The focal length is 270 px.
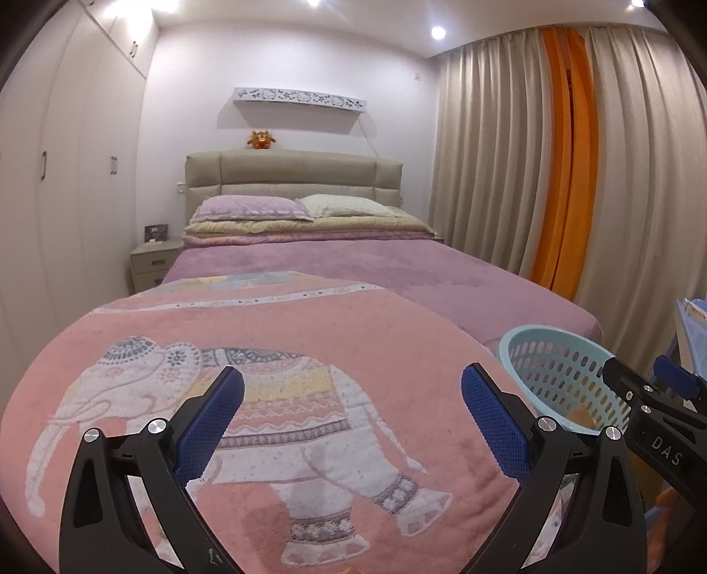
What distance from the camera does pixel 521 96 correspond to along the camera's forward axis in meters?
1.411

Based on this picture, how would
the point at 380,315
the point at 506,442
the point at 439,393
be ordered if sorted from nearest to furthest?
the point at 506,442 → the point at 439,393 → the point at 380,315

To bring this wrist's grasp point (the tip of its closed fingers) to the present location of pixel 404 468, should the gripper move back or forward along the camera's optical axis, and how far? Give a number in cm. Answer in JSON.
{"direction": "forward", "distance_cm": 2.5}

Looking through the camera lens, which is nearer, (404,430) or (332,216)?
(404,430)

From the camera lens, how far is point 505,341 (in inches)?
13.19

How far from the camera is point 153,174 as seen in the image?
1.615 m

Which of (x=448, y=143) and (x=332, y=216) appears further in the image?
(x=448, y=143)

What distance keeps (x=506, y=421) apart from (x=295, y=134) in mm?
2436

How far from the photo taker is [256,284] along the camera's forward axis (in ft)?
1.312

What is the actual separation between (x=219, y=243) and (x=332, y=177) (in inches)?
45.27

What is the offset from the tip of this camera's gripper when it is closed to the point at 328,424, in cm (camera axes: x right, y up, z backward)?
(-2.0, -6.4, -5.8)

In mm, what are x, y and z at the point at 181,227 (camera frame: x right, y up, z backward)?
(-1444, 552, -1903)

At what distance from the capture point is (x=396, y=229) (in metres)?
1.838

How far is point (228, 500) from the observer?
11.8 cm

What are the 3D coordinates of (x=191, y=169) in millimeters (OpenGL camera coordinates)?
(-1225, 928, -1621)

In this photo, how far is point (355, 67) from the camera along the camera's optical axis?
188.4 centimetres

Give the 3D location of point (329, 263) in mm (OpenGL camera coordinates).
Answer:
(-109, 132, -1187)

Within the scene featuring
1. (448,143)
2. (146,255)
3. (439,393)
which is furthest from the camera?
(448,143)

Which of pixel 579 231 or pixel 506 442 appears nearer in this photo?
pixel 506 442

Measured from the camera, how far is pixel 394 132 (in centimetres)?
231.4

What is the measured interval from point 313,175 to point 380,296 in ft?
6.334

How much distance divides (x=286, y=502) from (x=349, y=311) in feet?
0.806

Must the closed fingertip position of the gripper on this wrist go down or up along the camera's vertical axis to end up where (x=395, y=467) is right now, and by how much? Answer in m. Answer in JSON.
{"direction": "down", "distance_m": 0.082}

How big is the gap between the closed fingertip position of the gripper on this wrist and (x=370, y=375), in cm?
12.0

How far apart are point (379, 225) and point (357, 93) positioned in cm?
140.9

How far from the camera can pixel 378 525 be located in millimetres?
115

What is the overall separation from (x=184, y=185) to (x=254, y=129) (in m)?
0.733
